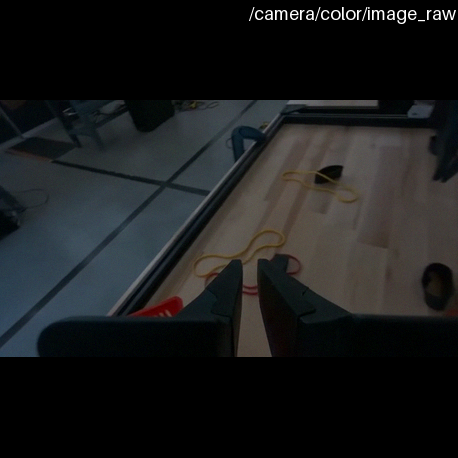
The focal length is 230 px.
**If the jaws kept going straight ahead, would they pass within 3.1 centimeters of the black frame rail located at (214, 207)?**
No

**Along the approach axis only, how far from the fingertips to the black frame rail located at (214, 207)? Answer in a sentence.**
It's 32 centimeters.

